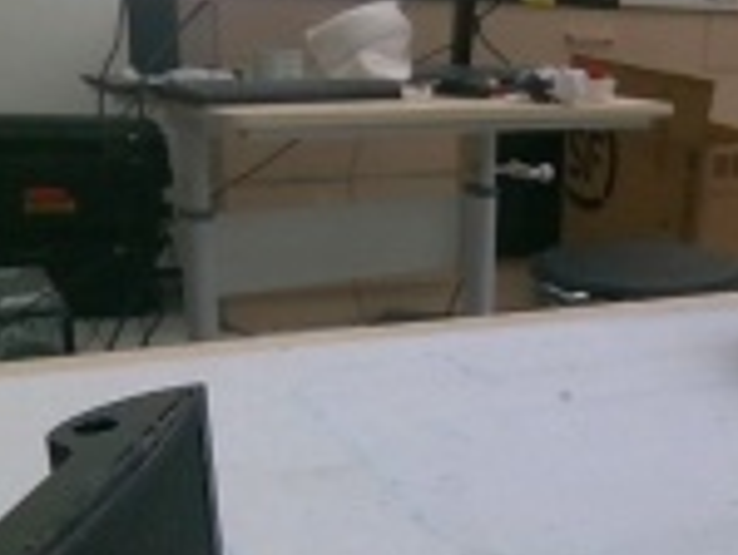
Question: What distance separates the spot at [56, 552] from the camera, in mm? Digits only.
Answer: 70

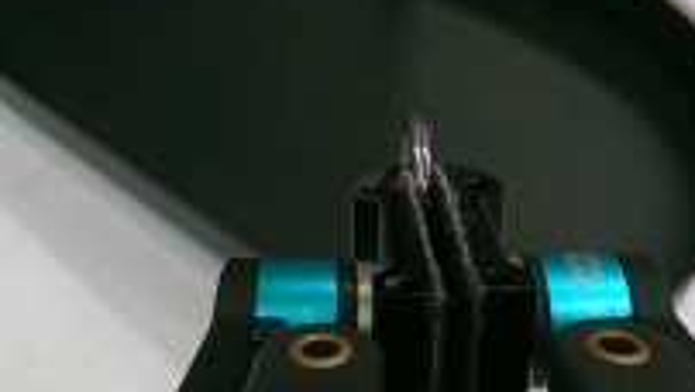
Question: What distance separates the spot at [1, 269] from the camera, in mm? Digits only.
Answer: 235

